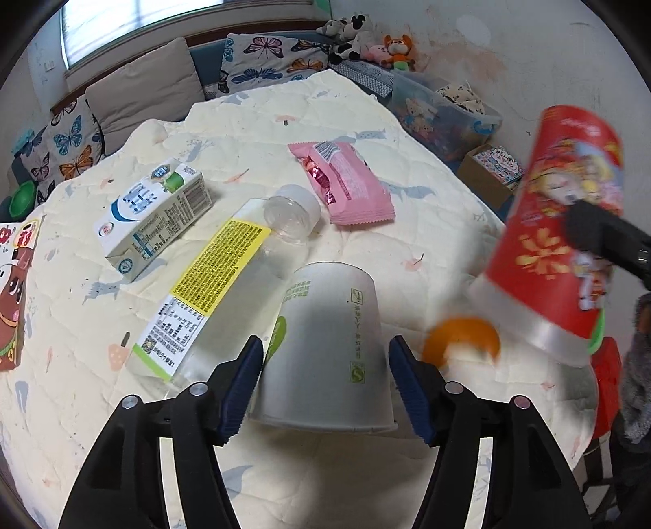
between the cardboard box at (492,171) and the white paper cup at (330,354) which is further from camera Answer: cardboard box
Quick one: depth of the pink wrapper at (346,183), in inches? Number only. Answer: 7.6
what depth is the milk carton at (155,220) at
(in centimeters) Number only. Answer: 16.2
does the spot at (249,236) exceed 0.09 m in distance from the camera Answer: yep
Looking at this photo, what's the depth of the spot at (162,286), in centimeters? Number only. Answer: 17.0
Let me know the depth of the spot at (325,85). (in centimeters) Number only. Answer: 35.7
